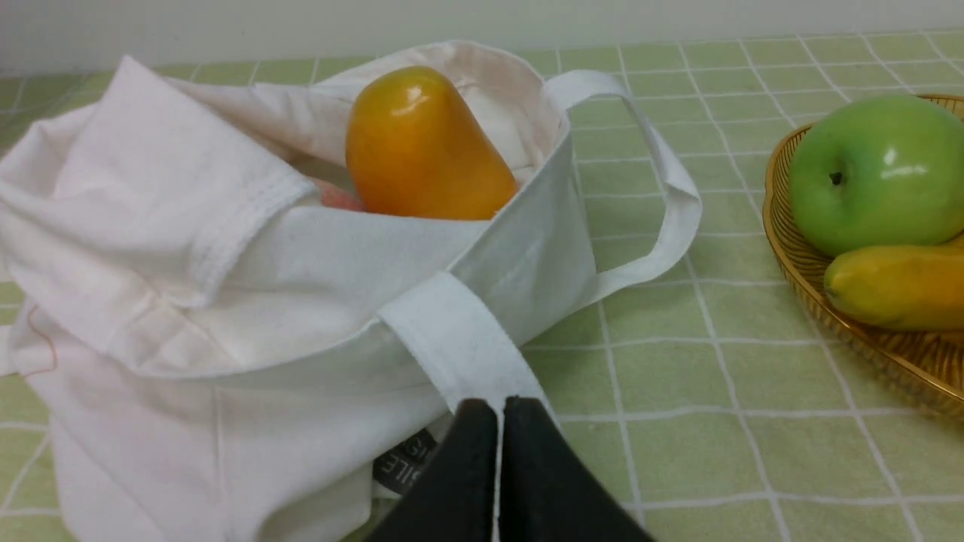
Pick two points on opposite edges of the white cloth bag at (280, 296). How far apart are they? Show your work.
Physical size ≈ 24.8 cm
Edge pixels: (23, 310), (654, 277)
Size in the image = sqrt((654 - 23)^2 + (310 - 277)^2) = 632 px
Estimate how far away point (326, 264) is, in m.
0.198
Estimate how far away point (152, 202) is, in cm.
19.5
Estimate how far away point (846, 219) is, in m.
0.309
